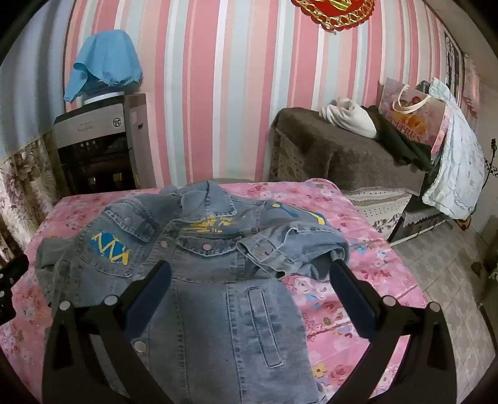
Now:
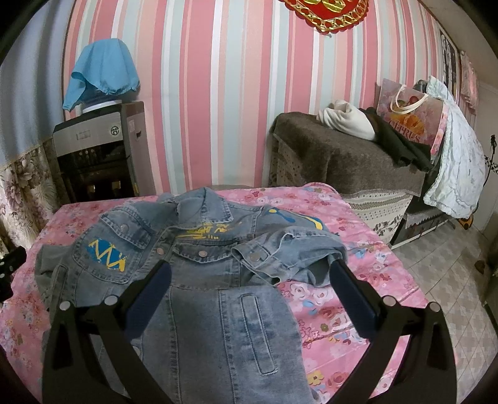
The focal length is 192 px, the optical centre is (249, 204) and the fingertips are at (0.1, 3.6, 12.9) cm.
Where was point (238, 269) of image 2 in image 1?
[243, 263]
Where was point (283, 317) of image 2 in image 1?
[289, 310]
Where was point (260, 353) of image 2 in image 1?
[267, 346]
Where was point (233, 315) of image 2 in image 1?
[240, 309]
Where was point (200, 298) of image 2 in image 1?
[208, 291]
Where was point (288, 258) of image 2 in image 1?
[293, 252]
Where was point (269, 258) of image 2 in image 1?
[274, 252]
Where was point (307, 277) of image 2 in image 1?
[310, 271]
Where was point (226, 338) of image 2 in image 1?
[233, 331]
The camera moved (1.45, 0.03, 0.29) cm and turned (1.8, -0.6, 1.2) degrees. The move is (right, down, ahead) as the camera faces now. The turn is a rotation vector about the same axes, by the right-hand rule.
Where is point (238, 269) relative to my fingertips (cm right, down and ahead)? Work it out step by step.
Same point in image 1: (243, 263)
Lens distortion: small
Without the rotation = (243, 263) rotated by (-1.8, 0.6, -1.2) degrees = (246, 270)
Parallax in x = 246 − 238 = 8 px, too small to triangulate
Estimated depth ≈ 32.1 cm
Right of the camera ≈ -1.9 cm
Down from the camera ≈ 11.4 cm
From the fingertips = (right, down, depth) − fingertips = (-1.9, 11.4, 32.1) − (0.1, 3.6, 12.9) = (-2.0, 7.8, 19.2) cm
Between the fingers? no
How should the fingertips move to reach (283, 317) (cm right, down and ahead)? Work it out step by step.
Same point in image 1: (289, 310)
Lens distortion: too large to triangulate
Estimated depth ≈ 22.1 cm
Right of the camera ≈ 4.5 cm
Down from the camera ≈ 15.1 cm
From the fingertips = (right, down, depth) − fingertips = (4.5, 15.1, 22.1) − (0.1, 3.6, 12.9) = (4.4, 11.5, 9.2) cm
Between the fingers? no
